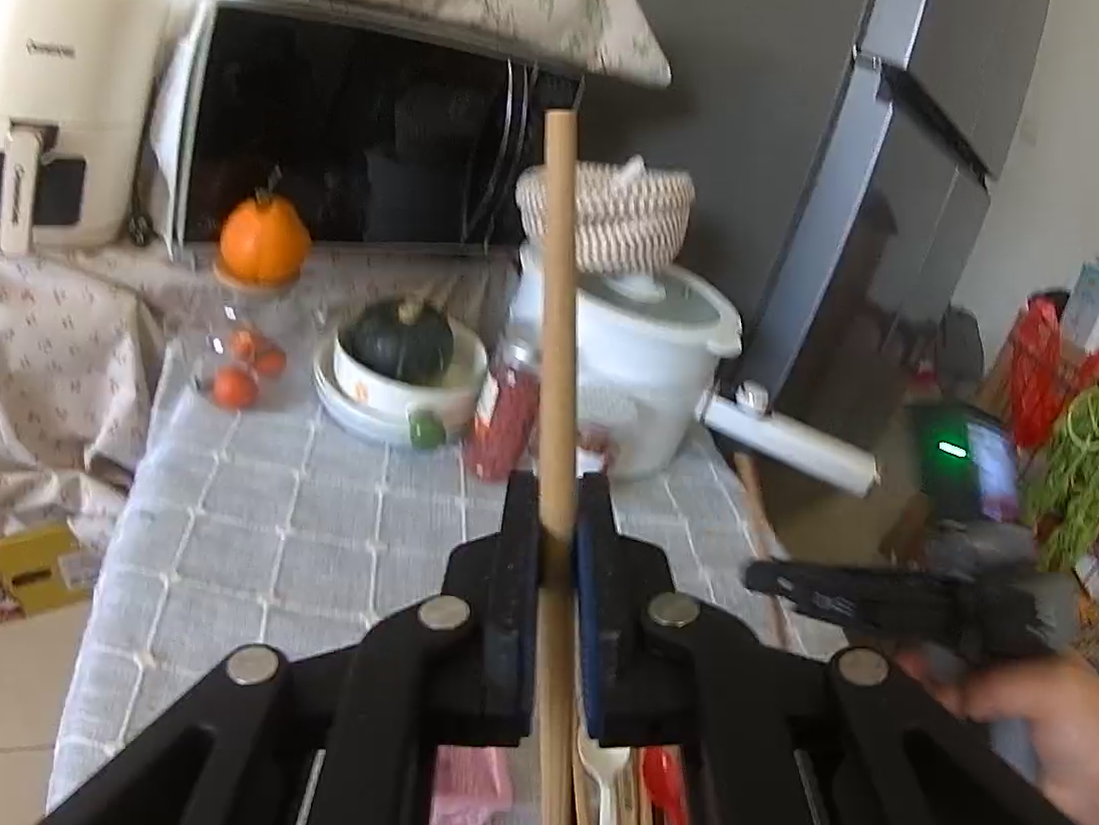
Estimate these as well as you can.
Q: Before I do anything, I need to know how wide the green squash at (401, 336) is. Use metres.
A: Around 0.096 m across.
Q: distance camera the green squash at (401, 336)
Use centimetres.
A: I'd say 55.2 cm.
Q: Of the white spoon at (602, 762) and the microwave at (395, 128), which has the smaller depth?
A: The white spoon is the nearer one.
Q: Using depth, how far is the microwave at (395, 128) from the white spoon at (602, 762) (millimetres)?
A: ~596 mm
